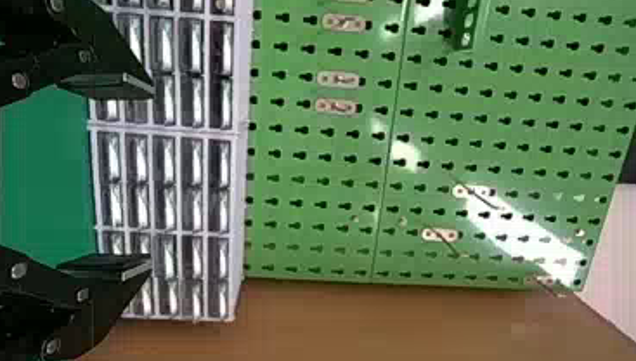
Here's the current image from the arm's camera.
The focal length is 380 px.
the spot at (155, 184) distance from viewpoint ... 60 centimeters.
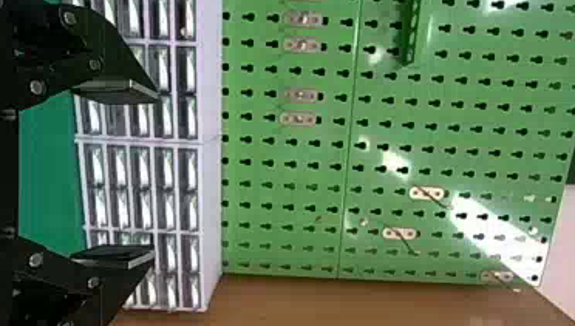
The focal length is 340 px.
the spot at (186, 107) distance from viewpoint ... 60 centimeters.
